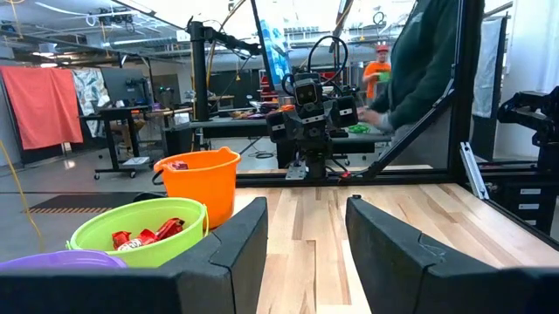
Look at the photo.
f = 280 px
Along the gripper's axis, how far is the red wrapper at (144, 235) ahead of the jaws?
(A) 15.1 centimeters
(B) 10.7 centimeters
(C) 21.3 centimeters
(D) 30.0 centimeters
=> (C) 21.3 centimeters
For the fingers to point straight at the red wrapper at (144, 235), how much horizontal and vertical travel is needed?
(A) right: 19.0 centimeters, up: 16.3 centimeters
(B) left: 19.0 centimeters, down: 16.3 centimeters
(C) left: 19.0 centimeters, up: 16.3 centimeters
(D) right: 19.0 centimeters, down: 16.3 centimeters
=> (B) left: 19.0 centimeters, down: 16.3 centimeters
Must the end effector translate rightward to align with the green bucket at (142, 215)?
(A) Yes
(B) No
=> (B) No
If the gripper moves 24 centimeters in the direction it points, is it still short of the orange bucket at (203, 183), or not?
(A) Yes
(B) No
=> (A) Yes
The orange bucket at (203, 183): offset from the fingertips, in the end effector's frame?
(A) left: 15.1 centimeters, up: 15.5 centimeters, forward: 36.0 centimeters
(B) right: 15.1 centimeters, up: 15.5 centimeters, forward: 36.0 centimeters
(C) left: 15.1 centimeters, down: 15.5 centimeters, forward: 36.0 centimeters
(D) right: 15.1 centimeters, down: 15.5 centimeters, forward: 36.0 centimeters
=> (C) left: 15.1 centimeters, down: 15.5 centimeters, forward: 36.0 centimeters
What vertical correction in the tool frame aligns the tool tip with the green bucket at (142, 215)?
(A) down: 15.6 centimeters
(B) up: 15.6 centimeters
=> (A) down: 15.6 centimeters
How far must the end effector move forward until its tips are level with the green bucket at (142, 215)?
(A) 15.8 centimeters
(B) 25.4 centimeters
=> (B) 25.4 centimeters
